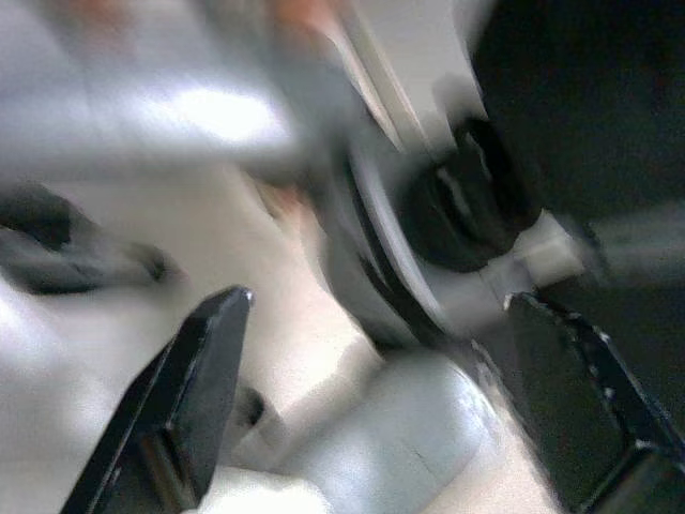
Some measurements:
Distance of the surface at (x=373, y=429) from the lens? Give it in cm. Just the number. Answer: 23.1
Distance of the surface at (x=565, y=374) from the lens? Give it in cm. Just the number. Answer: 8.2
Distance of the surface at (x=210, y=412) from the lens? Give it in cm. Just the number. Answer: 8.3
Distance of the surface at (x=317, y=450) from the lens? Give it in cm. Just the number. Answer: 22.2
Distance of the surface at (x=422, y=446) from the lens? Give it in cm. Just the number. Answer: 23.2
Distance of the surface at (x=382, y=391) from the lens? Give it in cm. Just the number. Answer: 24.7
